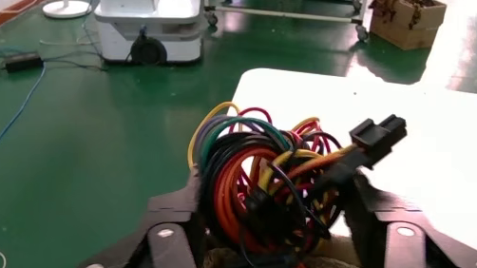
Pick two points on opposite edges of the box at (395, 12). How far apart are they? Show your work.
True size ≈ 50.3 cm
Edges: (373, 1), (436, 33)
Size in pixels = sqrt((436 - 373)^2 + (33 - 1)^2) = 71 px
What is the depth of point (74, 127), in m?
2.003
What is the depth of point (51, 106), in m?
2.140
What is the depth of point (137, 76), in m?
2.410
